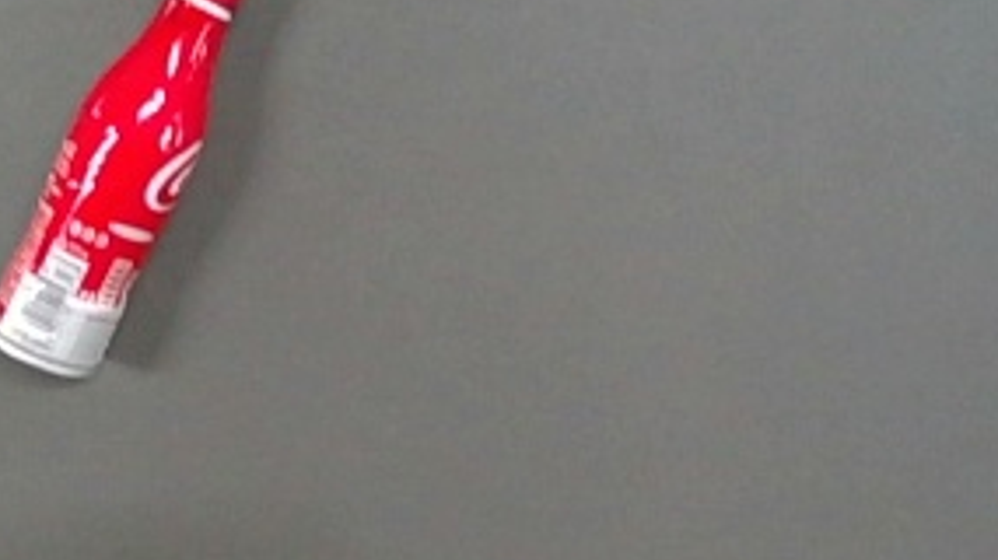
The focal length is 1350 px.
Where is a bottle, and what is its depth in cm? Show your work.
Pixel: (134, 141)
Endpoints: (71, 132), (184, 186)
Size in pixels = √((184 - 71)² + (186 - 132)²) = 125 px
Real size ≈ 5.1 cm
Depth = focal length × real size / size in pixels = 1350 × 5.1 / 125 = 55.1 cm
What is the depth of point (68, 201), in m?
0.559
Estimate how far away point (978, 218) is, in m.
0.604
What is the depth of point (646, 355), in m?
0.621
